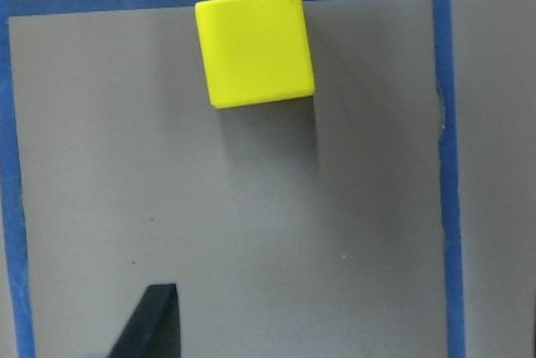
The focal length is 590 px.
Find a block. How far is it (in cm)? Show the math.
Position in the image: (252, 34)
Edge pixels: (203, 57), (307, 40)
Span in pixels = √((307 − 203)² + (57 − 40)²) = 105 px
Actual span ≈ 4.9 cm
Depth = focal length × actual span / span in pixels = 590 × 4.9 / 105 = 27.5 cm
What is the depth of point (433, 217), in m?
0.331
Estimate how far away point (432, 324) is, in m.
0.336
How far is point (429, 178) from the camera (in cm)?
33.0
